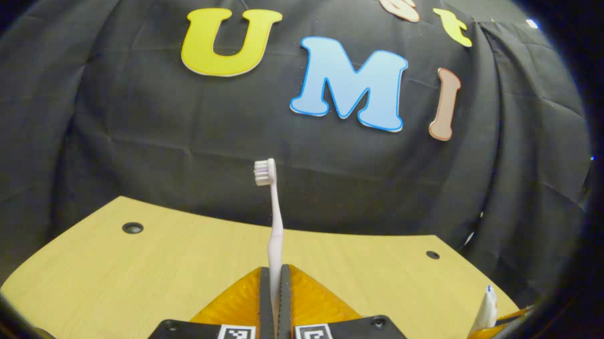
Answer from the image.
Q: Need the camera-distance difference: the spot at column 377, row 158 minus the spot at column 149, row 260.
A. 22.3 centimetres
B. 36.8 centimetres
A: B.
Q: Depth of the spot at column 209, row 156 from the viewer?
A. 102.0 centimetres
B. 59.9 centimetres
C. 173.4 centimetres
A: B.
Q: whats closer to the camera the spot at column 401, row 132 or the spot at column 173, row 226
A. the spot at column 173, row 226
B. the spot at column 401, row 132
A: A.
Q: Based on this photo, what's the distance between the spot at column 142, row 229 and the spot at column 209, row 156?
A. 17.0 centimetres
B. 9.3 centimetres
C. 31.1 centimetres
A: C.
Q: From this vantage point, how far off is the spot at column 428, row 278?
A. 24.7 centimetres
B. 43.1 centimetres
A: B.
